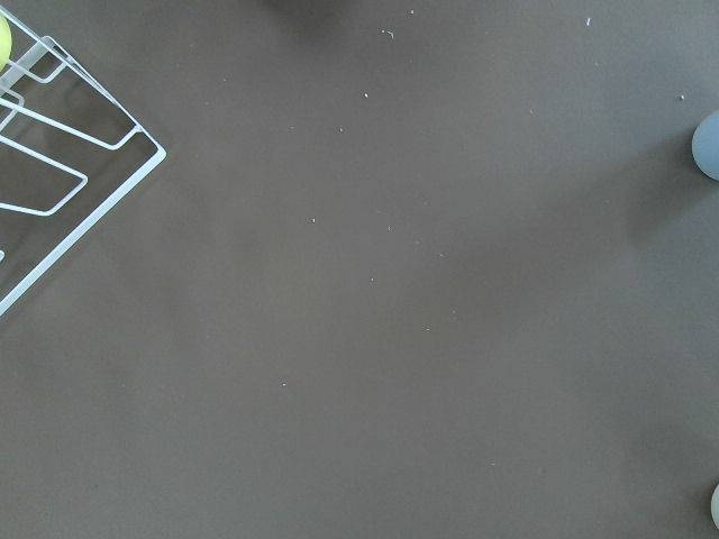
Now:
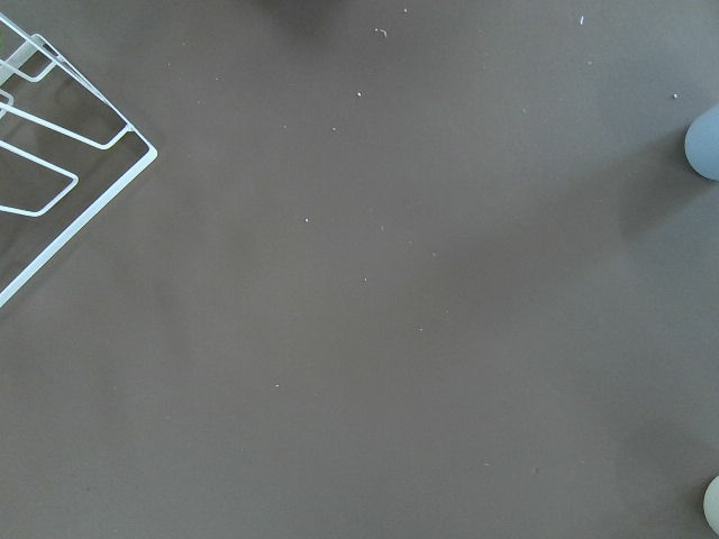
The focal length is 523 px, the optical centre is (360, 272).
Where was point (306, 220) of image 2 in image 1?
[313, 220]
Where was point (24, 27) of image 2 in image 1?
[34, 29]
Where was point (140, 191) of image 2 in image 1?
[149, 191]
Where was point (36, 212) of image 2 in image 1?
[45, 212]
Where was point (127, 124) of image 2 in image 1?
[136, 124]
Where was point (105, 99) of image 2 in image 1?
[114, 100]
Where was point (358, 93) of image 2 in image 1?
[365, 94]
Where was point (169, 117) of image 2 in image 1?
[177, 118]
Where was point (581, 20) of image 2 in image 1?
[588, 22]
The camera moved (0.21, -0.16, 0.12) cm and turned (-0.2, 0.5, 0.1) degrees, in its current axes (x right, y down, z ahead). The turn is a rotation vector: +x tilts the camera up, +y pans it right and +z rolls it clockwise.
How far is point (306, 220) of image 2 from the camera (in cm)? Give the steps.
Same point in image 1: (313, 220)
Lens distortion: small
With the camera's turn undone = (313, 220) rotated by (0.2, -0.5, -0.1) degrees = (308, 218)
Shift in x = 308 - 306 = 2 px, too small to triangulate
Estimated depth ≈ 41.7 cm
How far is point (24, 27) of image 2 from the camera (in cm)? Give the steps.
Same point in image 1: (34, 29)
Lens distortion: small
With the camera's turn undone = (34, 29) rotated by (0.2, -0.5, -0.1) degrees = (27, 26)
Shift in x = 27 - 24 = 3 px, too small to triangulate
Estimated depth ≈ 41.5 cm
